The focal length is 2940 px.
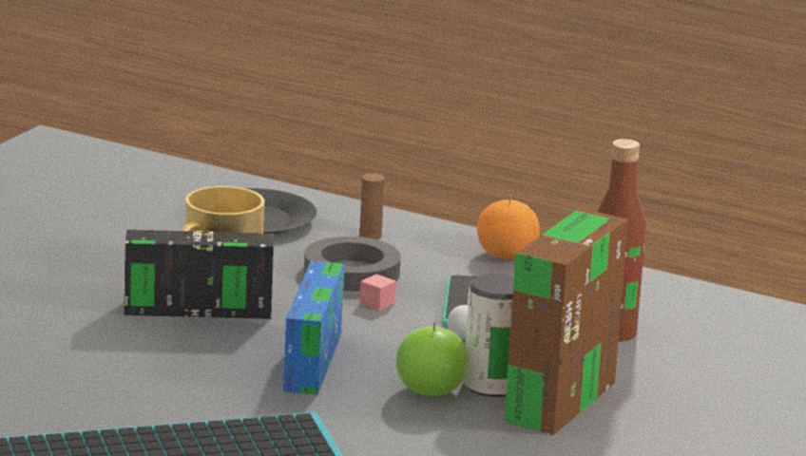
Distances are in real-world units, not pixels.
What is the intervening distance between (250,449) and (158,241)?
15.89 inches

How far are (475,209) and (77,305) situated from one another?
264.7cm

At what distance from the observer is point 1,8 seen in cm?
709.5

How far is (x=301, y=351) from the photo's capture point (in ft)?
10.439

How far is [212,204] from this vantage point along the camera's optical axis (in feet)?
11.449

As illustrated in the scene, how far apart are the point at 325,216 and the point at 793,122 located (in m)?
3.059

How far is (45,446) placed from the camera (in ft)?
9.880

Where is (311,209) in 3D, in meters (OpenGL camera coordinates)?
(-0.115, 0.023, -3.679)

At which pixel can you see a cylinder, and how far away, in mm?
(372,205), 3613 mm

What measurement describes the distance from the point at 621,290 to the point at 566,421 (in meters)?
0.166

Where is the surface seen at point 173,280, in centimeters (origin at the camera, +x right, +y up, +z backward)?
(-26.2, -6.0, -336.2)

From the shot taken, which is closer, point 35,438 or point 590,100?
point 35,438

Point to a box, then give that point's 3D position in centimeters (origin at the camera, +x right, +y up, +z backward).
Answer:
[199, 274], at (-23.3, -5.3, -336.1)

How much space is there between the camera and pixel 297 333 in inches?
125.00

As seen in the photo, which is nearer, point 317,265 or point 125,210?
point 317,265

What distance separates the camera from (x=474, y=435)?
10.245ft

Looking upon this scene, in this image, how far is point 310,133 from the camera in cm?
636.7

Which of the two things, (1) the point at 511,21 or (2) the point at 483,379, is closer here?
(2) the point at 483,379

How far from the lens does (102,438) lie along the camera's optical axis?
3041 mm
